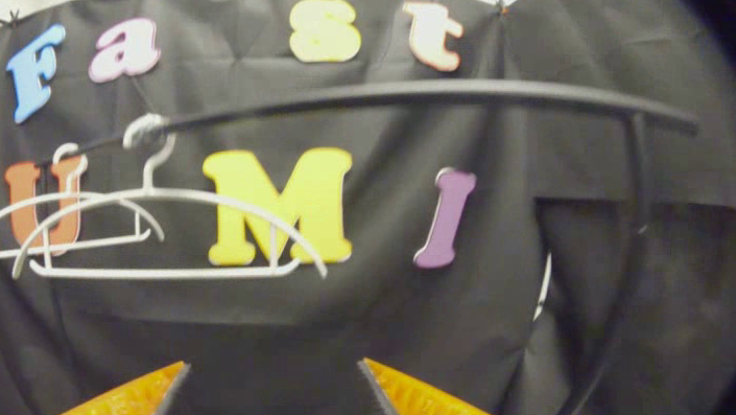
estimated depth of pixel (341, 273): 79 centimeters
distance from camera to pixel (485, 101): 18 centimeters
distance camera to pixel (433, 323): 89 centimeters
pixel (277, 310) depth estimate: 74 centimeters
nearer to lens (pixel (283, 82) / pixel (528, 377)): Pixel (283, 82)
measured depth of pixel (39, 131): 56 centimeters
